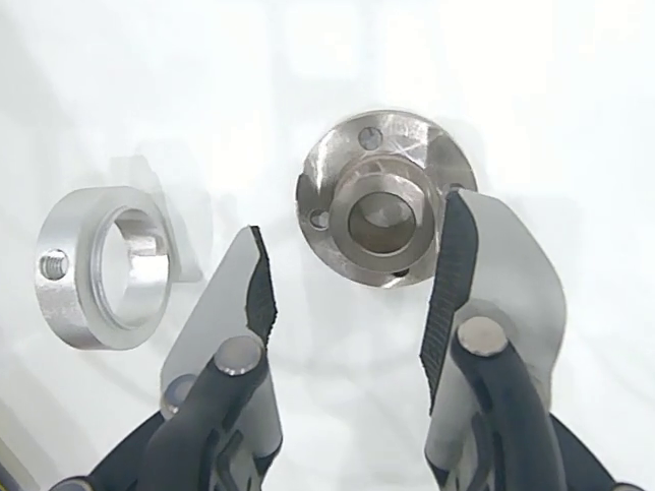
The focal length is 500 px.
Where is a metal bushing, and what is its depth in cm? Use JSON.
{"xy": [73, 298], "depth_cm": 12.8}
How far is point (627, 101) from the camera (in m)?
0.140
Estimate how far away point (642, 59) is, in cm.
13.6
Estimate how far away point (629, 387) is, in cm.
17.4
